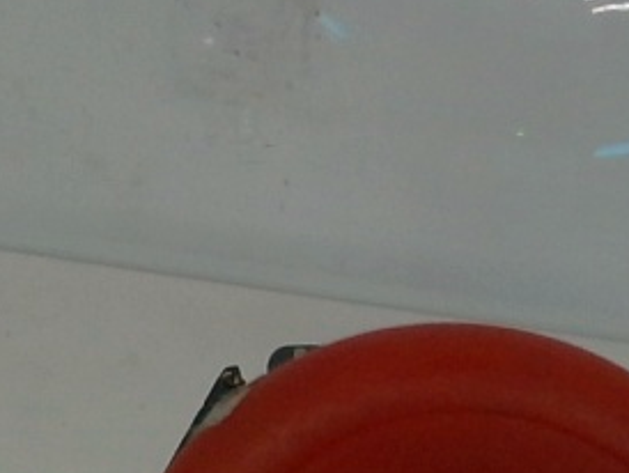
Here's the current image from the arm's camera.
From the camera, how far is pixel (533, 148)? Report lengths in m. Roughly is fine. Approximately 0.58 m
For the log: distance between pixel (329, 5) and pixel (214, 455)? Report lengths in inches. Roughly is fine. Approximately 20 in
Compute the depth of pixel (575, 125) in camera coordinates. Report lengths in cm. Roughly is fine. Approximately 57 cm
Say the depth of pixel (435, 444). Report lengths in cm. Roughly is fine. Approximately 7 cm
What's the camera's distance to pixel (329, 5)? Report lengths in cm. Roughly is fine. Approximately 56 cm
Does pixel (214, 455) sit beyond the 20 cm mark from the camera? No
